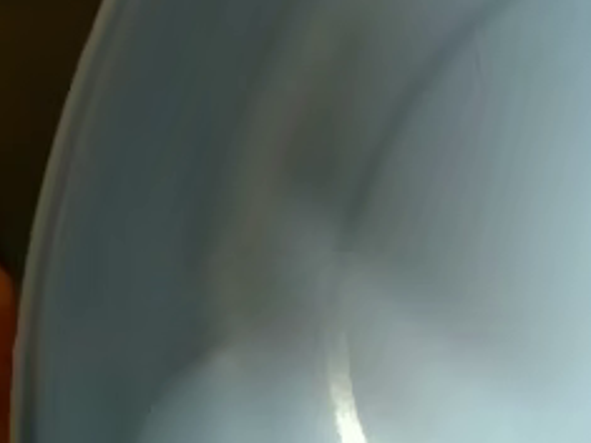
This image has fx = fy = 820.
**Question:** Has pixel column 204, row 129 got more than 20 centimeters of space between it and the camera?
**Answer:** no

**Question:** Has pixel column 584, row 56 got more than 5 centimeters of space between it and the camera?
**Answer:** yes

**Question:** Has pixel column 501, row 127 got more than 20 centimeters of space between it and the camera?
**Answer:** no

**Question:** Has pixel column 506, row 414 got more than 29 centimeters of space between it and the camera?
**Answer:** no

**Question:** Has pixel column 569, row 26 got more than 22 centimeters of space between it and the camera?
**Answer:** no

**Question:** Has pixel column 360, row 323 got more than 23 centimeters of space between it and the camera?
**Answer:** no

